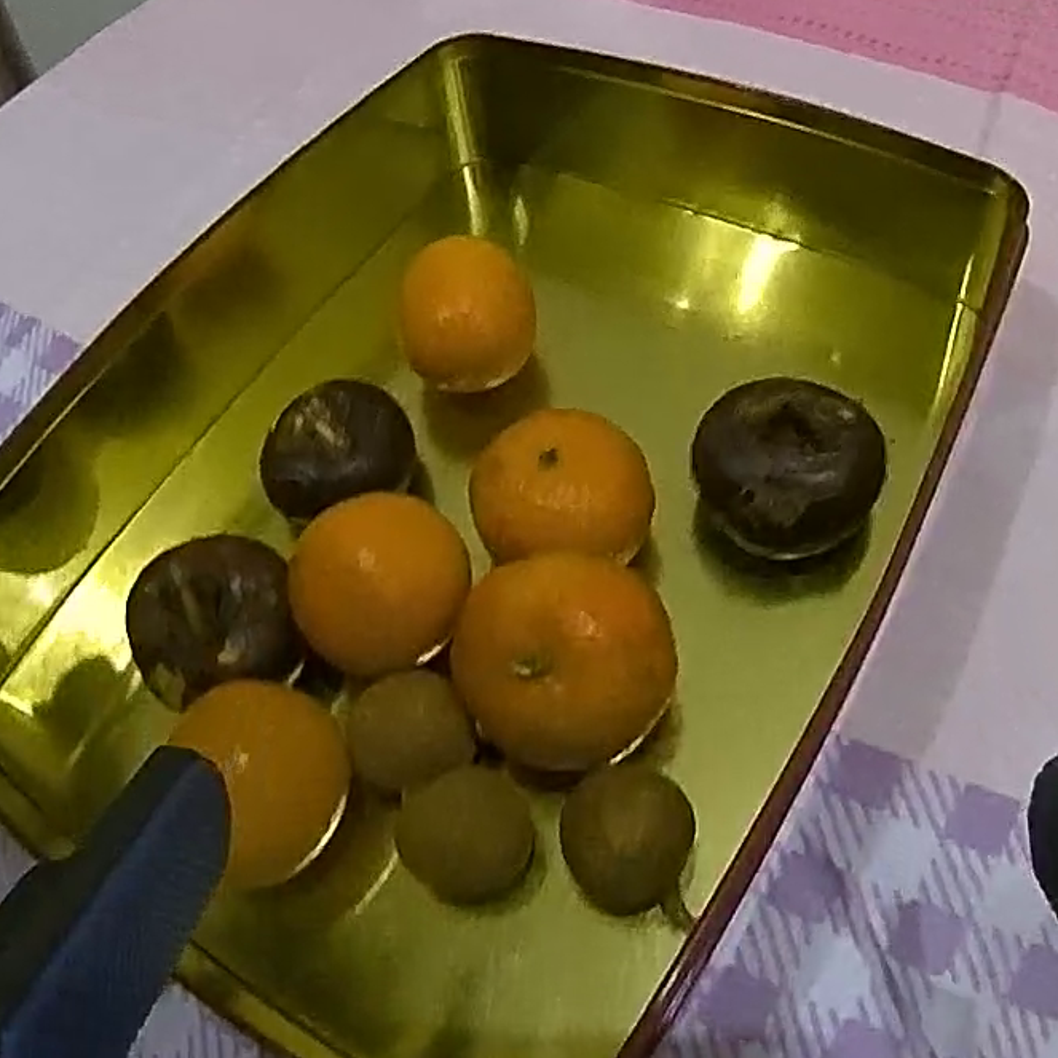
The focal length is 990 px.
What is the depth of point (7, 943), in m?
0.063
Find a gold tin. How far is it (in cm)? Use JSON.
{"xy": [702, 238], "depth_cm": 27.6}
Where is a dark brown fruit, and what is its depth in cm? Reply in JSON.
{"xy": [782, 453], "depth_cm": 20.0}
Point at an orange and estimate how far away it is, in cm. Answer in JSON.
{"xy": [560, 648], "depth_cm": 16.8}
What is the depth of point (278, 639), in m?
0.189
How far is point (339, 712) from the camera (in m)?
0.196
